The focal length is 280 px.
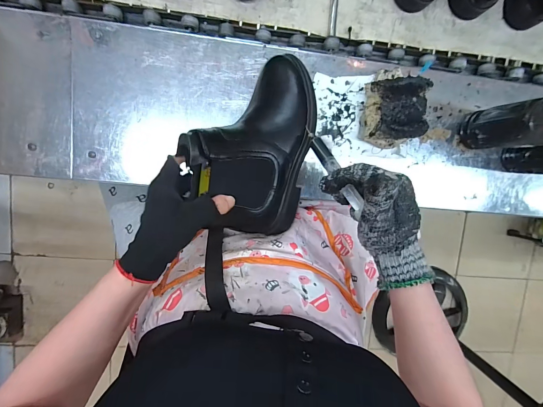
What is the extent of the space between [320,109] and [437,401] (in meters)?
0.402

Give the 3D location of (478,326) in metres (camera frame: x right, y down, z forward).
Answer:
(1.139, 0.676, 1.520)

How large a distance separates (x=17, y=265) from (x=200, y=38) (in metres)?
1.262

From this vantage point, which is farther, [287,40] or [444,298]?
[444,298]

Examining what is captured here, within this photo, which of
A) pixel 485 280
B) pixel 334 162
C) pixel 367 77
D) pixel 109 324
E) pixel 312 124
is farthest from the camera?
pixel 485 280

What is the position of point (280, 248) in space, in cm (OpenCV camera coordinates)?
(1.2, 6.0, 36.7)

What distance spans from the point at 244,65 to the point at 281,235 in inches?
10.41

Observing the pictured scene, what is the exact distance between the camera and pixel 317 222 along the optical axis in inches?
18.37

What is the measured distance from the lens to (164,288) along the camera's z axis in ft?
1.114

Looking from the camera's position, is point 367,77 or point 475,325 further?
point 475,325

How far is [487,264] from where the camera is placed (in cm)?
143.9

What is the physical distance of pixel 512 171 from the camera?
48.4cm

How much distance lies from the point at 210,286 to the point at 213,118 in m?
0.254

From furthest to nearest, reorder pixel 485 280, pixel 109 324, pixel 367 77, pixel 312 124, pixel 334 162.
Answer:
pixel 485 280
pixel 367 77
pixel 312 124
pixel 334 162
pixel 109 324

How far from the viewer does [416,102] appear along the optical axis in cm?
38.8

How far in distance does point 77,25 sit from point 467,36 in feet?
2.040

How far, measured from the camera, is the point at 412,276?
0.287m

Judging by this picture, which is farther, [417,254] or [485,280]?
[485,280]

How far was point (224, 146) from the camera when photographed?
1.005ft

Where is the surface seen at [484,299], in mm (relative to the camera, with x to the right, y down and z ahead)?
(1136, 511, 1469)

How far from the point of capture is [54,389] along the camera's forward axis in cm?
25.6

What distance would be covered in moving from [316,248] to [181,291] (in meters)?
0.201

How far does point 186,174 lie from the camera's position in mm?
327
